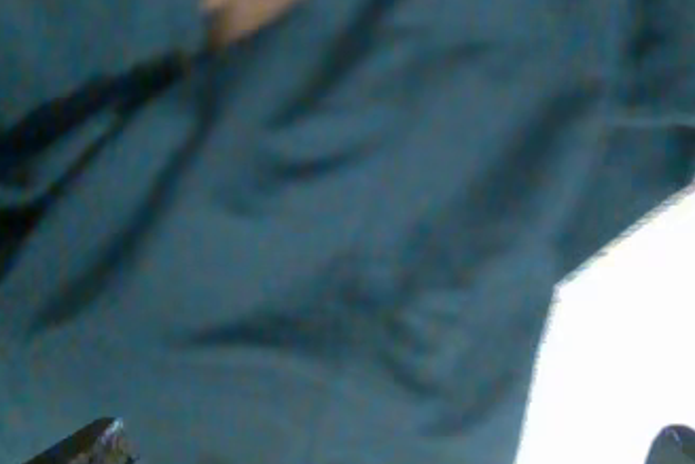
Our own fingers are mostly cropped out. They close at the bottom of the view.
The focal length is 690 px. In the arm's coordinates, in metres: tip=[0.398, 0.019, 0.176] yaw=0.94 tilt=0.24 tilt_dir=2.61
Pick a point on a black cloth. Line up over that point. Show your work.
Black cloth: pixel (246, 251)
Where the gripper would land: (401, 204)
Gap right in the picture ~ -0.063 m
Gap up in the picture ~ -0.021 m
Picture right, in the arm's axes = (cos(yaw), sin(yaw)) = (cos(0.94), sin(0.94)) = (0.590, 0.808)
Picture up, in the arm's axes = (-sin(yaw), cos(yaw)) = (-0.808, 0.590)
Move = gap right * picture right + gap up * picture up = -0.063 * (0.590, 0.808) + (-0.021) * (-0.808, 0.590) = (-0.020, -0.063) m
New position = tip + move = (0.398, 0.019) + (-0.020, -0.063) = (0.378, -0.044) m
Distance to move = sqrt((-0.020)**2 + (-0.063)**2) = 0.066 m
Lined up already (within 0.02 m)? 0.066 >= 0.02, so no
